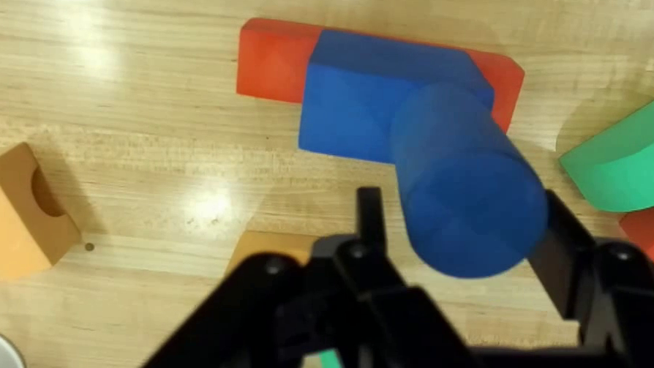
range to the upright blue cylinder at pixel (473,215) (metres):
0.14
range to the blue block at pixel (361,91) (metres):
0.21
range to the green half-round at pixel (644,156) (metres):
0.28
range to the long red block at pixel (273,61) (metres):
0.27
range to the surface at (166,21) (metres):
0.32
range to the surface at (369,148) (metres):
0.22
